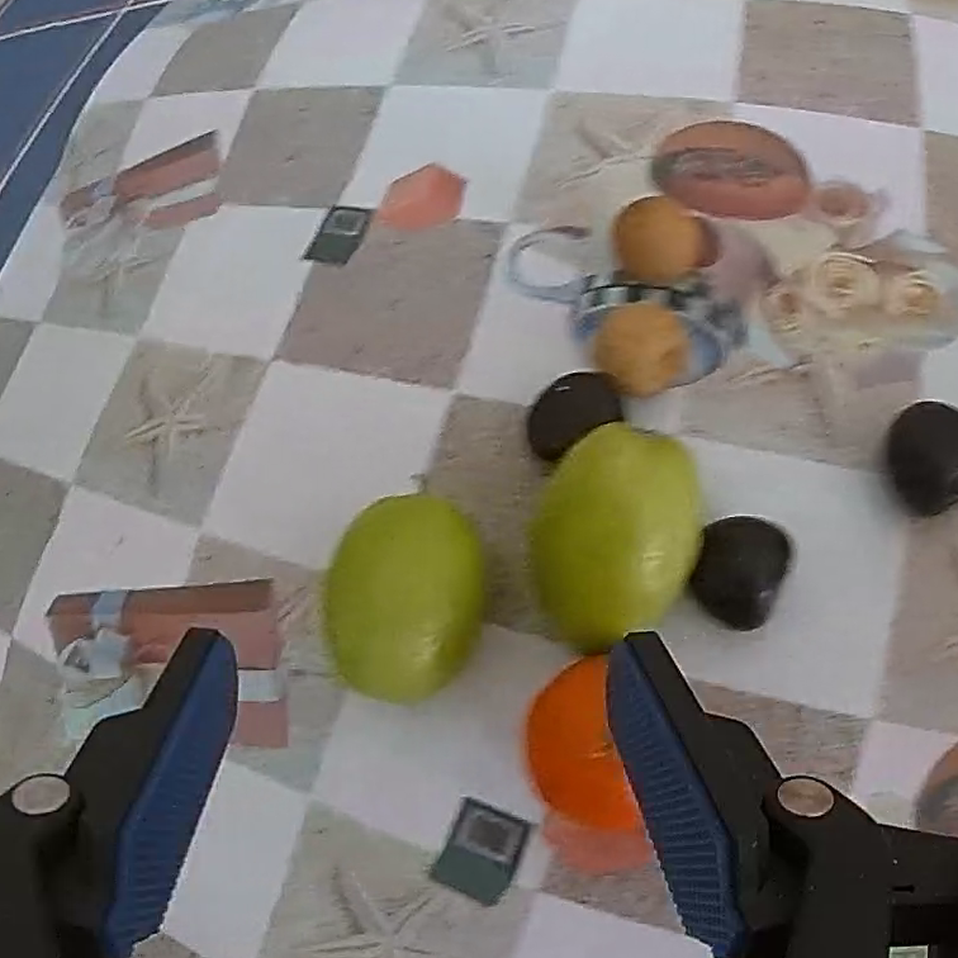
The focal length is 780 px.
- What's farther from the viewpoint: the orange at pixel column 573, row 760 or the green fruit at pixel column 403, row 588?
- The green fruit
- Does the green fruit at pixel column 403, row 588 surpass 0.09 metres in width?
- No
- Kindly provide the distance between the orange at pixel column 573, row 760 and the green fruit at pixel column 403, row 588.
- 0.054 metres
